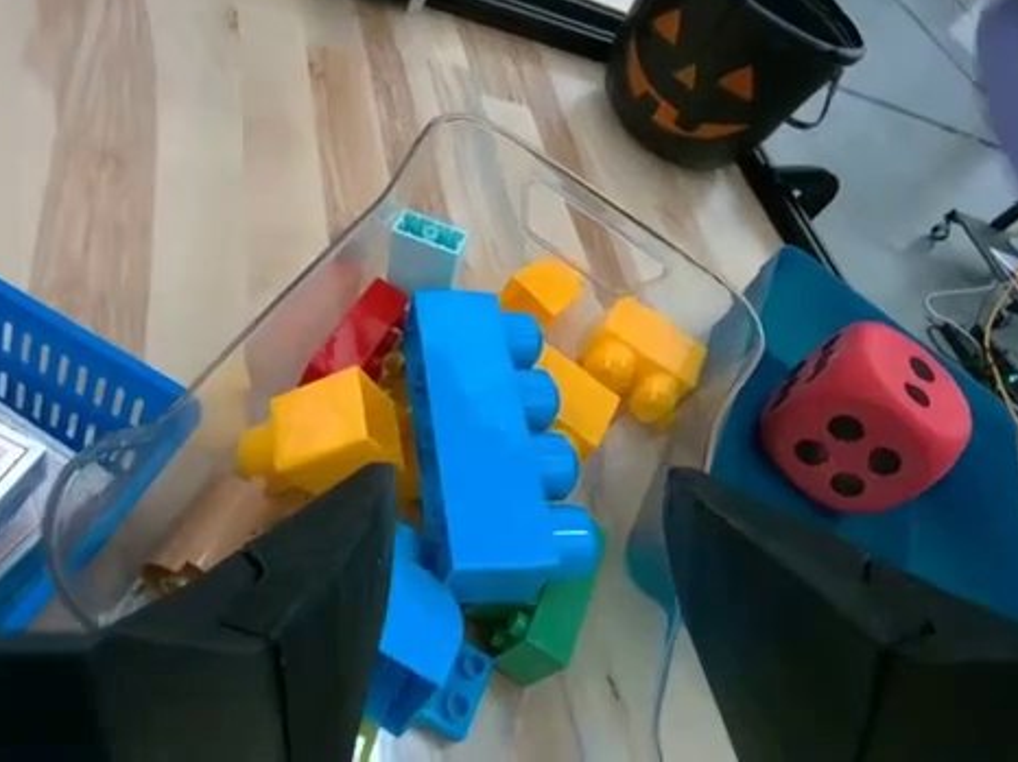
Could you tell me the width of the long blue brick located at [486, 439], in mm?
Roughly 61 mm
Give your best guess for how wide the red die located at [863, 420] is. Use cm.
Roughly 10.5 cm
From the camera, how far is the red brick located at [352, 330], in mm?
Roughly 300 mm
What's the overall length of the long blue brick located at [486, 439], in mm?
Roughly 129 mm
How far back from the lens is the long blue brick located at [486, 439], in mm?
Roughly 265 mm
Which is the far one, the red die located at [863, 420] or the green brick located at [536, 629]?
The red die
